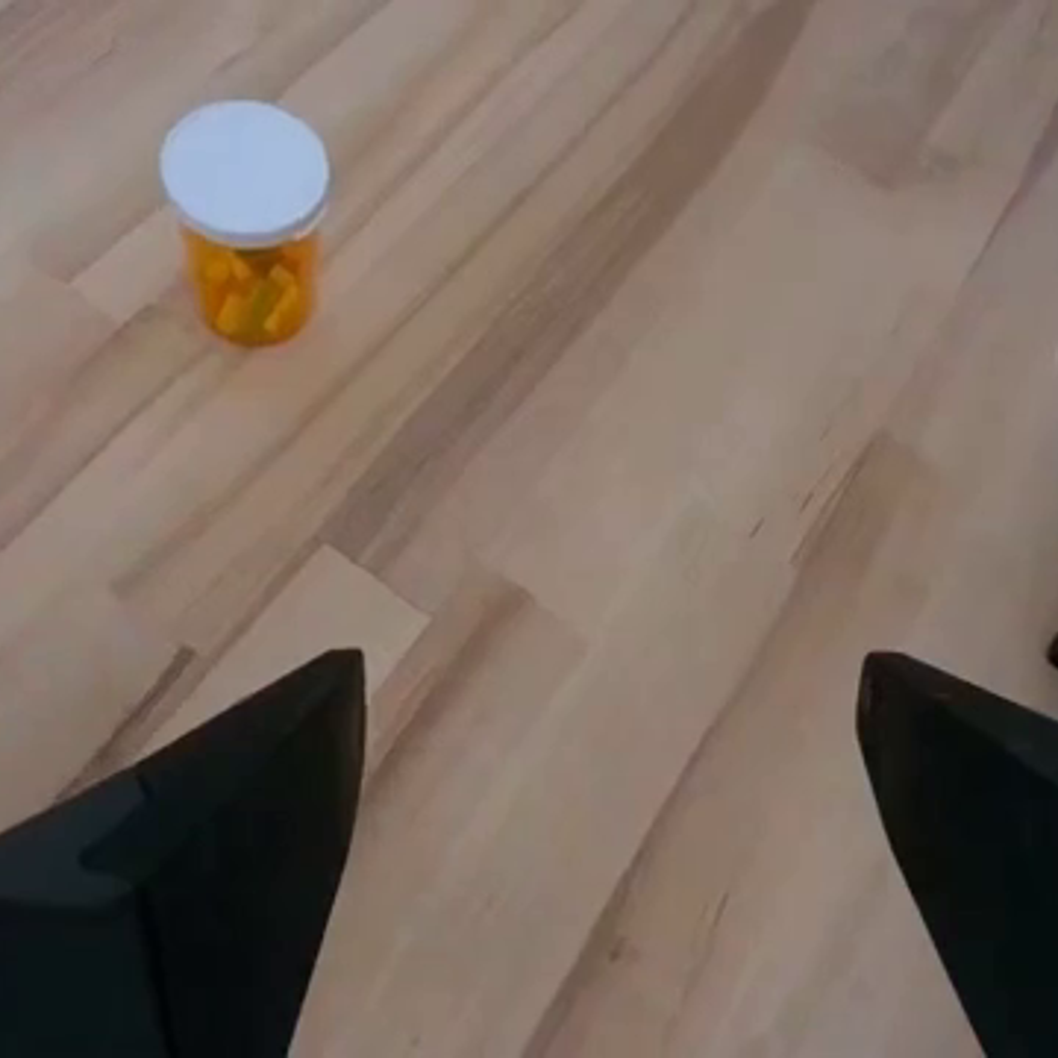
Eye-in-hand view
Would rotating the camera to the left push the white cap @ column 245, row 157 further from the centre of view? no
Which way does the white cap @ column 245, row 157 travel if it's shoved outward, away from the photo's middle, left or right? left
